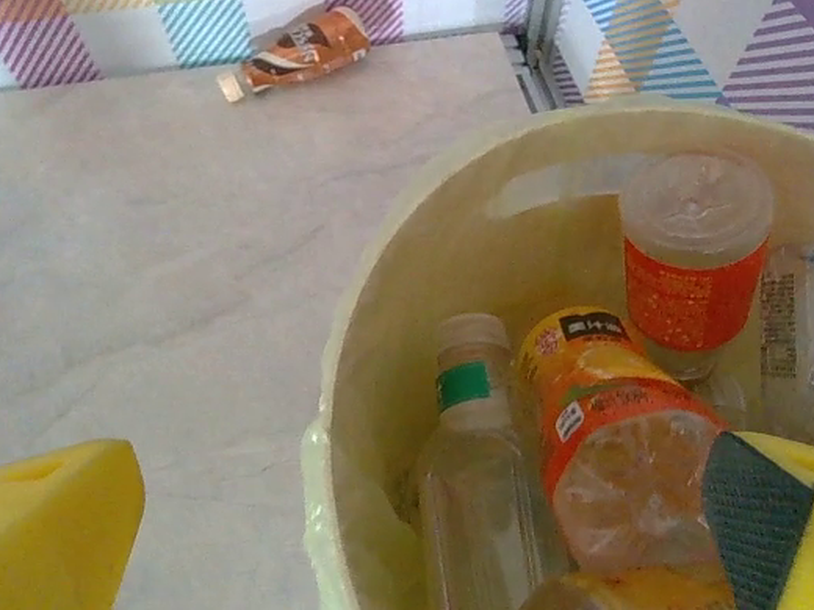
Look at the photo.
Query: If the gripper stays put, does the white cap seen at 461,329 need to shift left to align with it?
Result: Yes
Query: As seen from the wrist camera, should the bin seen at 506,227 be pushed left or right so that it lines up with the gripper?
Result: left
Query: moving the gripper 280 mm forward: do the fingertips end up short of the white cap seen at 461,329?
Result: No
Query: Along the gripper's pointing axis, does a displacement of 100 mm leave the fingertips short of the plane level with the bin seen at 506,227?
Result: Yes
